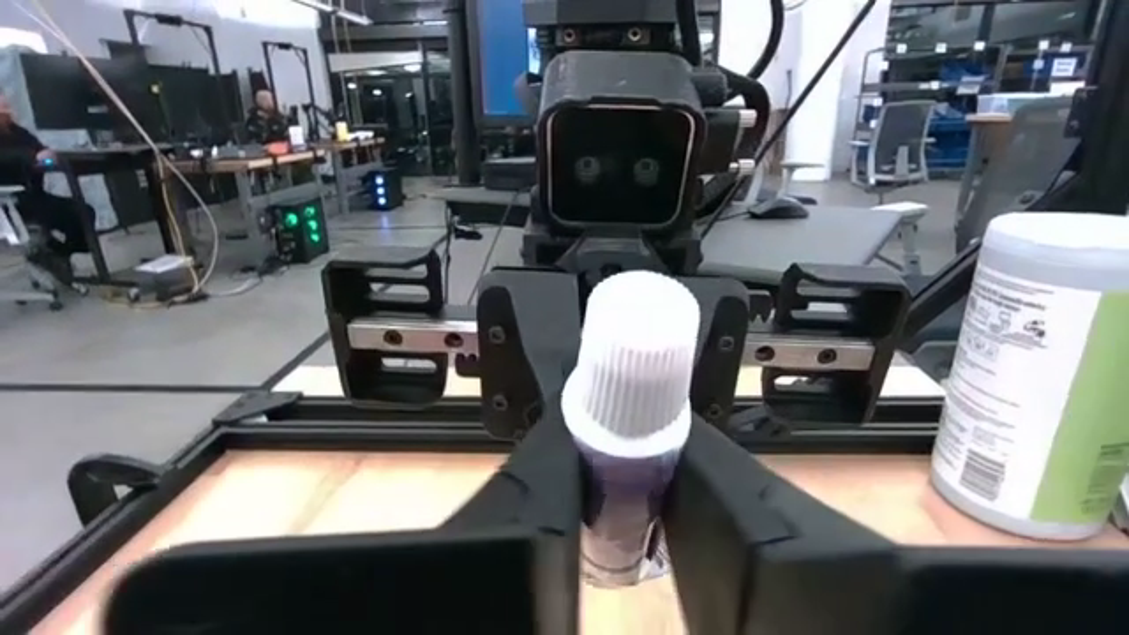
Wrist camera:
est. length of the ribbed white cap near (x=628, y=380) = 1 inch
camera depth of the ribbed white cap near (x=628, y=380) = 3 inches
